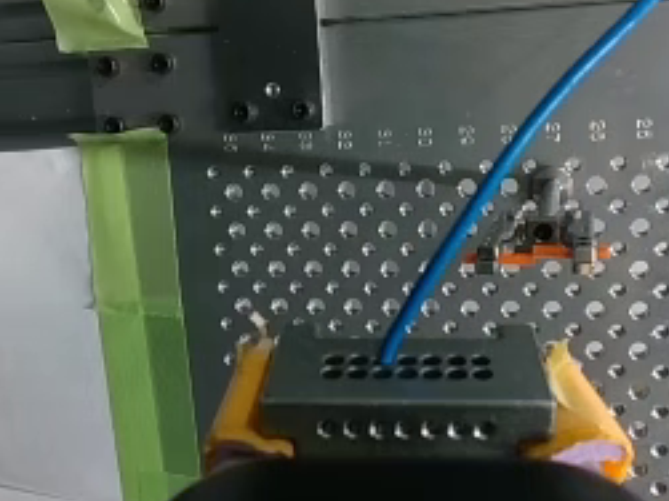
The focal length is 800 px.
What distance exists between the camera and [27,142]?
0.450 m

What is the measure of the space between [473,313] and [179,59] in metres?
0.194

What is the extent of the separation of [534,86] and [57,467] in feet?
1.134

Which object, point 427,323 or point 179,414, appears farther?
point 179,414

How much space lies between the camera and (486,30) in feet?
1.196

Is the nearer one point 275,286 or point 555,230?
point 555,230

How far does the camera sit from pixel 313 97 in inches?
15.30

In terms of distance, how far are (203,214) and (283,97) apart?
7.6 centimetres

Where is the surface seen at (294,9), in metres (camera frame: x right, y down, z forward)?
(-0.019, -0.114, 0.383)

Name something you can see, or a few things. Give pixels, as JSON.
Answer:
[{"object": "orange-tipped clip", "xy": [534, 241]}, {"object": "blue cable", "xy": [542, 113]}, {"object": "dark grey connector", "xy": [401, 414]}]

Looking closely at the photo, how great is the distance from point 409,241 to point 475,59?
0.302 feet

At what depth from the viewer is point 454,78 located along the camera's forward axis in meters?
0.373

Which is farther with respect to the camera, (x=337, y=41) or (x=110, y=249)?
(x=110, y=249)

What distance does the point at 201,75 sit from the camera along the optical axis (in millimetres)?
407

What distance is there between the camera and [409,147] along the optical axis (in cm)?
38.6

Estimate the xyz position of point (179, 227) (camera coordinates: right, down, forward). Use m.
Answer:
(-0.081, -0.012, 0.428)

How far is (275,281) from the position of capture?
419 millimetres

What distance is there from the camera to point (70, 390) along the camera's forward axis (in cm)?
46.9
